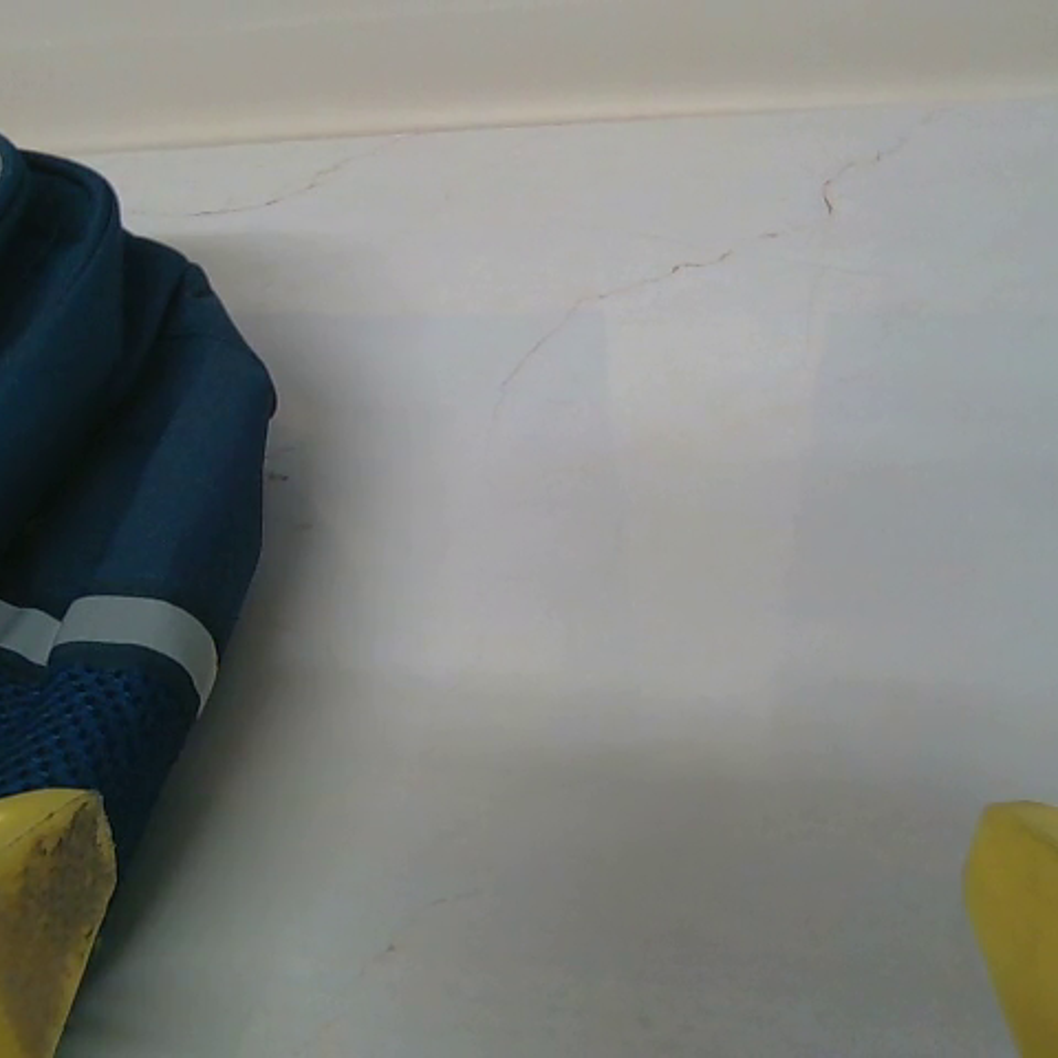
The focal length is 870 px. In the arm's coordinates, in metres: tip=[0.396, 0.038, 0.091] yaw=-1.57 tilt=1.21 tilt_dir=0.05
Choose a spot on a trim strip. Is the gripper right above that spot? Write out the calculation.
Trim strip: at (155, 627)
Spot straight below the gripper: (590, 1021)
Offset right in the picture ≈ -0.078 m
Offset up in the picture ≈ 0.059 m
Picture right, in the arm's axes = (cos(yaw), sin(yaw)) = (cos(-1.57), sin(-1.57)) = (0.001, -1.000)
Picture up, in the arm's axes = (-sin(yaw), cos(yaw)) = (1.000, 0.001)
Move = offset right × picture right + offset up × picture up = -0.078 × (0.001, -1.000) + 0.059 × (1.000, 0.001) = (0.059, 0.078) m
Goal = tip + move = (0.396, 0.038) + (0.059, 0.078) = (0.455, 0.116) m
Length of the move = √(0.059² + 0.078²) = 0.098 m
Lined up (within 0.02 m)? 0.098 ≥ 0.02, so no
